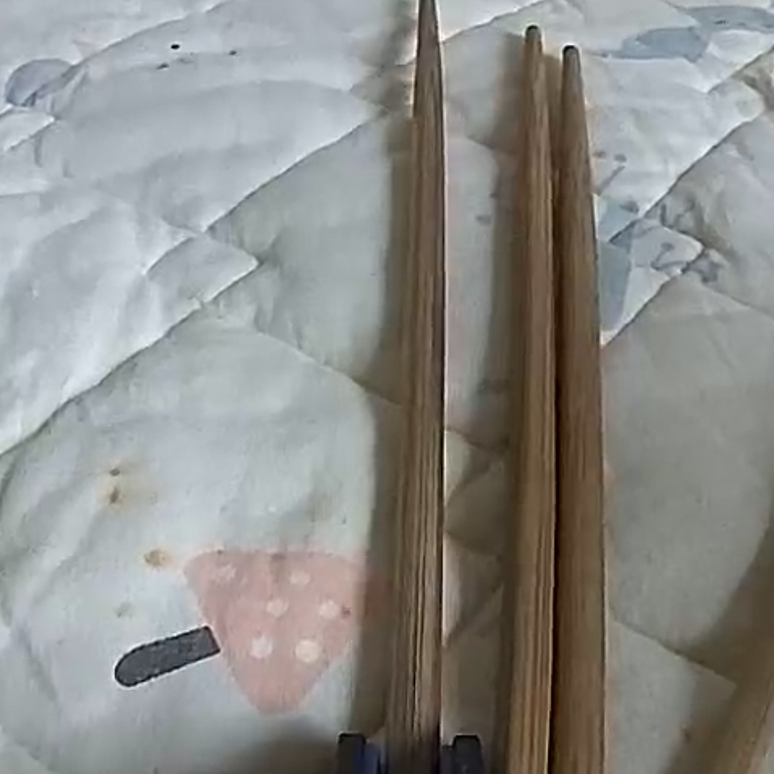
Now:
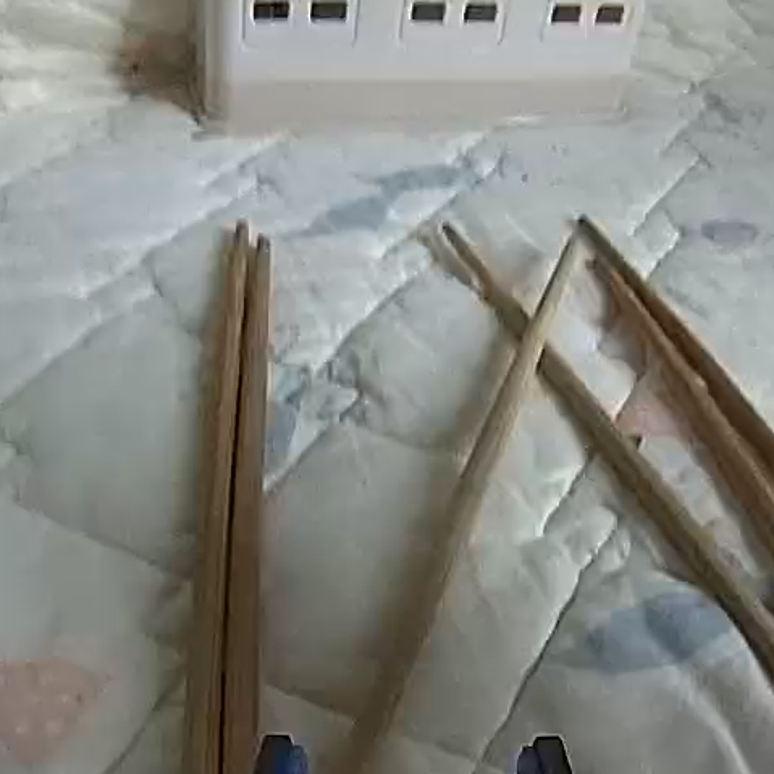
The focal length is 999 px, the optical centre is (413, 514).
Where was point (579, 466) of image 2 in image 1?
out of view
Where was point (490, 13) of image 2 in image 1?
out of view
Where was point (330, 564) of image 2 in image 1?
[690, 457]
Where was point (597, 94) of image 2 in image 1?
out of view
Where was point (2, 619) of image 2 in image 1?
[234, 485]
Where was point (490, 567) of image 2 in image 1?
out of view
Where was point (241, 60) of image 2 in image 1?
out of view
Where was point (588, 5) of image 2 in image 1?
out of view
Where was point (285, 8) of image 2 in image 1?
out of view
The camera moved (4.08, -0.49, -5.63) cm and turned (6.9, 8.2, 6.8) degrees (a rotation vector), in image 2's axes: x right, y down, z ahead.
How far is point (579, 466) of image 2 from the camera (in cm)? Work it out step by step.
Match in image 1: out of view, so can't triangulate
Depth ~ 25.4 cm
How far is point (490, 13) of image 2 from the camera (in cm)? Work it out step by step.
Match in image 1: out of view, so can't triangulate
Depth ~ 36.3 cm
